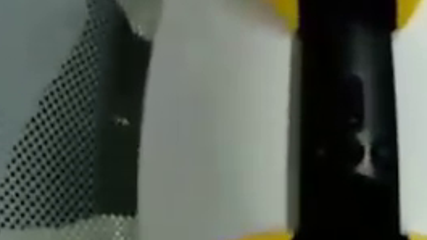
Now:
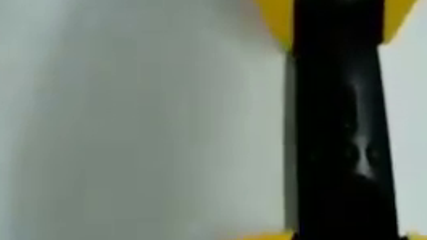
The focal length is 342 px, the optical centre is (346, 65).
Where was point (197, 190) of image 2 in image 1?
out of view
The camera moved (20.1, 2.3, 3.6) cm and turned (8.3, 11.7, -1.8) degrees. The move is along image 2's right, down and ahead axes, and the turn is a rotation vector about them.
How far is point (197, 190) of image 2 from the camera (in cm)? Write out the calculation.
Match in image 1: out of view, so can't triangulate
Estimated depth ≈ 13.3 cm
